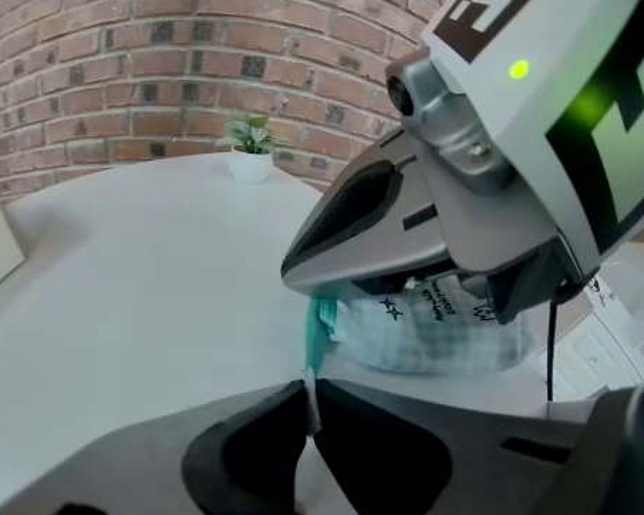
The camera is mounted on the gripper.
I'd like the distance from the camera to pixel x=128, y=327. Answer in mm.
around 94 millimeters

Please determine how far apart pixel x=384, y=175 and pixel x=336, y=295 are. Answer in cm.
around 6.7 centimeters

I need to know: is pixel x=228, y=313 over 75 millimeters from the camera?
yes

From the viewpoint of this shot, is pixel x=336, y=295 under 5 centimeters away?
no

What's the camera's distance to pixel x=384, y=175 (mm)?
around 101 millimeters

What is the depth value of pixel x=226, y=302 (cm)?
around 13.2 centimeters

